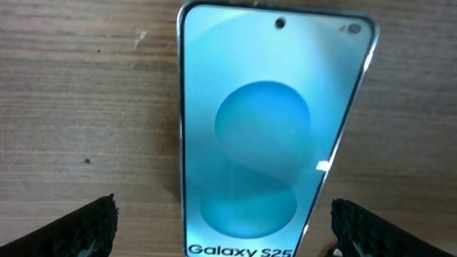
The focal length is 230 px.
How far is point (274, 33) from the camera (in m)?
0.08
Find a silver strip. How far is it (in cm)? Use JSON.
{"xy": [364, 68], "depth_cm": 8.9}
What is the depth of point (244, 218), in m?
0.13
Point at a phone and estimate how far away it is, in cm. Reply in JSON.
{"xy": [275, 60], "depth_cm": 8.6}
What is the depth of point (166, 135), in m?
0.11
